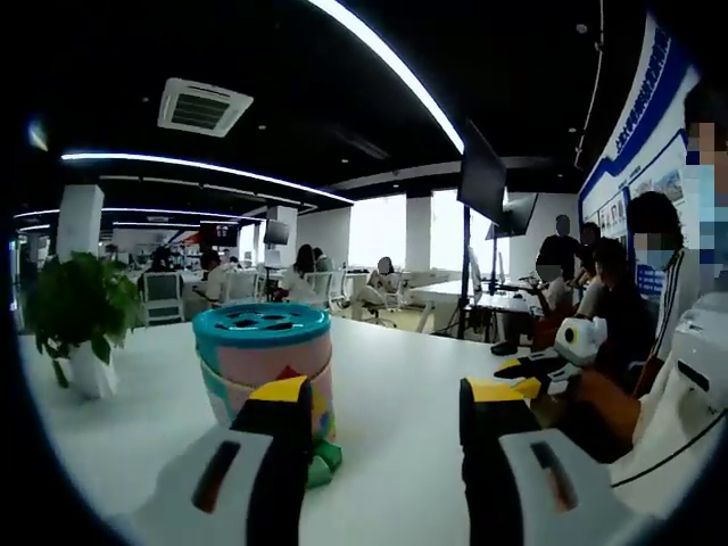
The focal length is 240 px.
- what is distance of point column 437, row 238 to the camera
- around 496.8 cm
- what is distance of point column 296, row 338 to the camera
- around 23.7 cm
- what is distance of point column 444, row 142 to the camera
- around 319.0 cm
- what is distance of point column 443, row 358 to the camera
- around 65.5 cm
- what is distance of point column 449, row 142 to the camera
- around 316.7 cm
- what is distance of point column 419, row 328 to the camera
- around 235.7 cm
